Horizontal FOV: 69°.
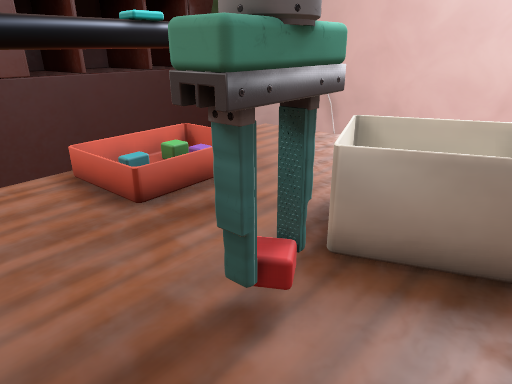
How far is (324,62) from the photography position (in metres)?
0.25

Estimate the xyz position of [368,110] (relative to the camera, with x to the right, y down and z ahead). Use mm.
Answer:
(973, -705, 3209)

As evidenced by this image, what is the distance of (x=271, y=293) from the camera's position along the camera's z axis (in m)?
0.34

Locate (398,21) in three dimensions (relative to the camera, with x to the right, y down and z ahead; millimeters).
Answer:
(1097, -1312, 2856)

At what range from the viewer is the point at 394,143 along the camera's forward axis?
0.50 metres

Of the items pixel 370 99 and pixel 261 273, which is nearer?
pixel 261 273

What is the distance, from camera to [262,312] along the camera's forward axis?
0.31 meters

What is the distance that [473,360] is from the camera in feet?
0.86

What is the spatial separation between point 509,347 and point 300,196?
189 mm

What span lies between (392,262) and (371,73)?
3.04 m

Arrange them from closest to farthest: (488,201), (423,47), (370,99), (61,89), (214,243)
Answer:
1. (488,201)
2. (214,243)
3. (61,89)
4. (423,47)
5. (370,99)

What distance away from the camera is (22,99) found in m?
2.36

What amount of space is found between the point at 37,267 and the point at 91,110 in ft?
8.61

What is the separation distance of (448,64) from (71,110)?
273.5 centimetres

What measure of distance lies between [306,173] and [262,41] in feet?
0.39

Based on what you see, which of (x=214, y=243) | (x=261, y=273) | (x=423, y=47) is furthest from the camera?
(x=423, y=47)

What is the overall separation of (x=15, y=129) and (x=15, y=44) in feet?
8.23

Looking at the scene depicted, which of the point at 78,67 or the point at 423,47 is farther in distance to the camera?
the point at 423,47

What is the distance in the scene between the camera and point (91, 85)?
8.777ft

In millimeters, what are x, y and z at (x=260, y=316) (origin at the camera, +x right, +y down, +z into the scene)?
(4, 103, 307)

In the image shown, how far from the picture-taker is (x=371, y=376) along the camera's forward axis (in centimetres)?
25.1

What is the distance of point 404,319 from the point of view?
0.993 ft

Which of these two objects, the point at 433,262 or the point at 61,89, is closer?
the point at 433,262
